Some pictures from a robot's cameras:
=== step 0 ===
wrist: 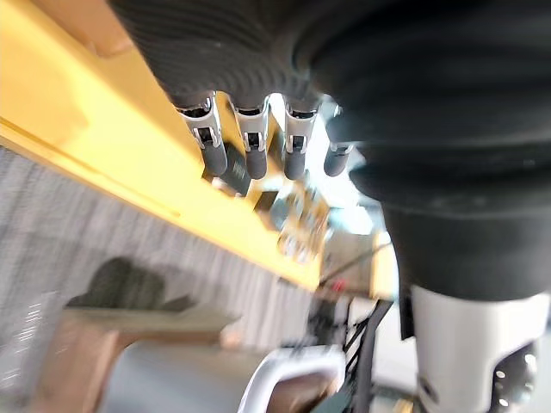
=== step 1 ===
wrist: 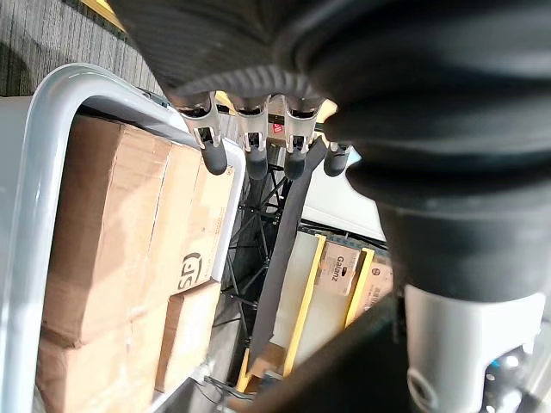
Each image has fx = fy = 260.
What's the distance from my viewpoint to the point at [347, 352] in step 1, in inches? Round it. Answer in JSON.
{"result_in": 4}

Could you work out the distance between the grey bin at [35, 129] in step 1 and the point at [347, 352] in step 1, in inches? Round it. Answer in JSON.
{"result_in": 11}

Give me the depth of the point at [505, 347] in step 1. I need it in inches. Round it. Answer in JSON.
{"result_in": 2}

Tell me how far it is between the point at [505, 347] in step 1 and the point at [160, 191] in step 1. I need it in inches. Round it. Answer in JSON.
{"result_in": 13}

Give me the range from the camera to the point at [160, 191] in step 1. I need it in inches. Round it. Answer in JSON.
{"result_in": 13}

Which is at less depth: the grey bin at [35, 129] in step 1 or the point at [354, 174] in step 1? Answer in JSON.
{"result": "point at [354, 174] in step 1"}

